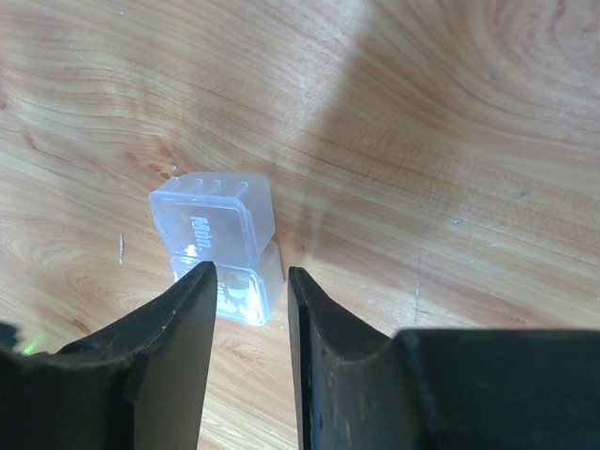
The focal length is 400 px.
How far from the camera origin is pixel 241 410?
0.818 ft

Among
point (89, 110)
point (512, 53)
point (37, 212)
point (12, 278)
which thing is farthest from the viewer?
point (12, 278)

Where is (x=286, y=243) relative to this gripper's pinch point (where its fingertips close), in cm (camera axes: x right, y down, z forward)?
(1.3, -1.0, 1.2)

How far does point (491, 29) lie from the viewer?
0.100m

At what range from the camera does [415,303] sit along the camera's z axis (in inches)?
6.09

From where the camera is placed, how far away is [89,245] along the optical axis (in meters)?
0.208

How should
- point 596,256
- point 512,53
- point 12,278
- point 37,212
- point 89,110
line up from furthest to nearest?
point 12,278
point 37,212
point 89,110
point 596,256
point 512,53

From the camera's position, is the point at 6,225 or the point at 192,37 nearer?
the point at 192,37

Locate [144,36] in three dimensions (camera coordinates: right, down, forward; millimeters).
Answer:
(-52, -63, 130)

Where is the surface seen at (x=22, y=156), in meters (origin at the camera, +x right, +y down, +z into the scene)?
(-0.137, -0.034, 0.186)

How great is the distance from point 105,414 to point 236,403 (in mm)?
207

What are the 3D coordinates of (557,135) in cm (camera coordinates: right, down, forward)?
(6.6, -2.3, 10.9)

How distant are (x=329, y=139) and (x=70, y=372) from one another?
0.335 ft

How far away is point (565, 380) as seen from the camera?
0.111 ft

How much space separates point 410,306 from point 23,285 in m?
0.256

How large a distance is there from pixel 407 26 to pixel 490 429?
0.100 meters

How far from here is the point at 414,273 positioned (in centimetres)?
14.8

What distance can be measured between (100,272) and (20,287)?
9.8 centimetres

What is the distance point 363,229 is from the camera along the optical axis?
144 millimetres

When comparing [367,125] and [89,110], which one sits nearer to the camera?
[367,125]

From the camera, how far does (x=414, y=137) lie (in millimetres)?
120

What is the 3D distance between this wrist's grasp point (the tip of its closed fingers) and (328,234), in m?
0.032

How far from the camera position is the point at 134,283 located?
0.213 meters

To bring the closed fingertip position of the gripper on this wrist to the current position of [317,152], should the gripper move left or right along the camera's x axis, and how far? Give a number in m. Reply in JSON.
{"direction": "right", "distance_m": 0.024}

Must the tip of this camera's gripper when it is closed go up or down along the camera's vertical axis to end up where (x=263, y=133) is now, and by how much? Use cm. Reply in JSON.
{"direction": "up", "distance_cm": 4.8}

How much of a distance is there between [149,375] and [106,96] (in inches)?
4.66

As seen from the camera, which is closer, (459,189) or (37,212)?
(459,189)
